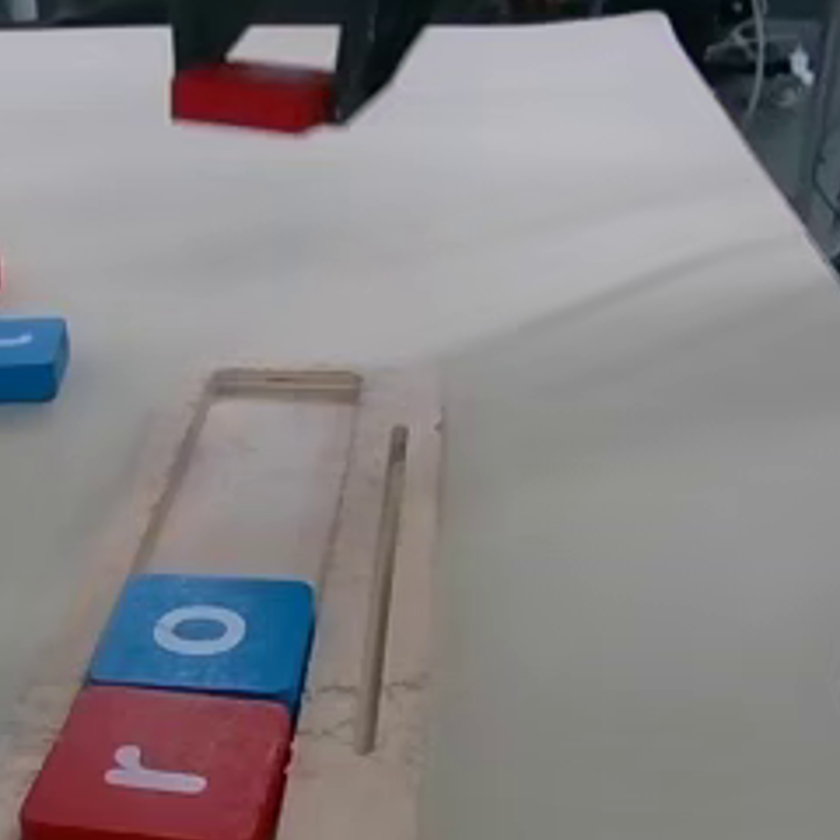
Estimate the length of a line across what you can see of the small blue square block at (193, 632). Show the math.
Real size ≈ 3.0 cm
Edge pixels: (110, 623), (309, 645)
Size in pixels = √((309 − 110)² + (645 − 623)²) = 200 px
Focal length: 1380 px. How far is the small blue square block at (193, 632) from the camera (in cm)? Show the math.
Depth = focal length × real size ÷ size in pixels = 1380 × 3.0 ÷ 200 = 20.7 cm
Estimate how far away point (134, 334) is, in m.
0.34
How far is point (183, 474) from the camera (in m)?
0.27
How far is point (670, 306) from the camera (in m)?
0.35
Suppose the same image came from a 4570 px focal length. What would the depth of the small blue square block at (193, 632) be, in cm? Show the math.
Depth = focal length × real size ÷ size in pixels = 4570 × 3.0 ÷ 200 = 68.5 cm
